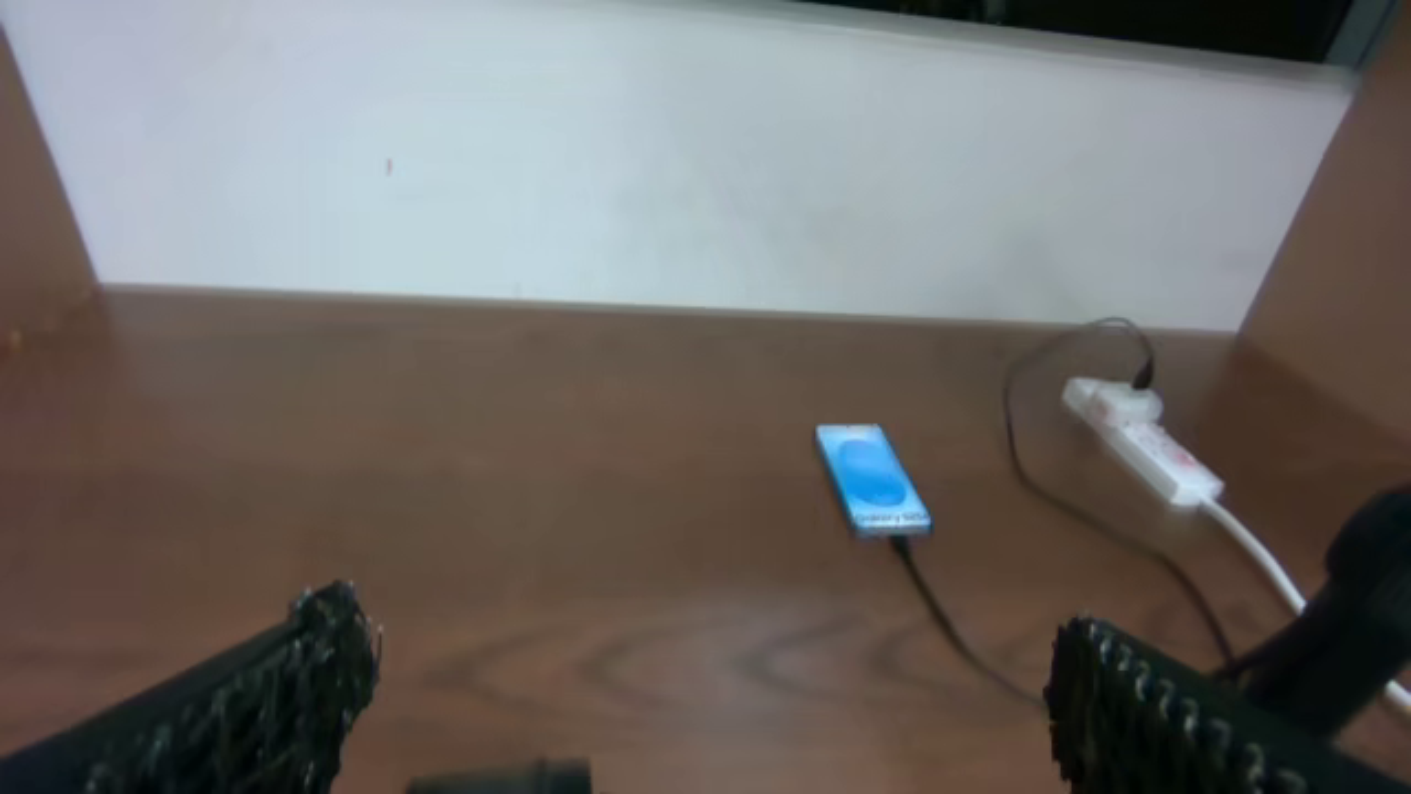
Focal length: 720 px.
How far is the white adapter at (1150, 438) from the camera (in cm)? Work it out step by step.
Actual size ≈ 17.3 cm
Opposite edges: (1089, 379), (1213, 499)
Apparent size = √((1213 − 1089)² + (499 − 379)²) = 173 px
Depth = focal length × actual size ÷ apparent size = 720 × 17.3 ÷ 173 = 72.0 cm
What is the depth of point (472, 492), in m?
0.617
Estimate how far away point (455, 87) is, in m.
0.790
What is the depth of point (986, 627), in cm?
54.8
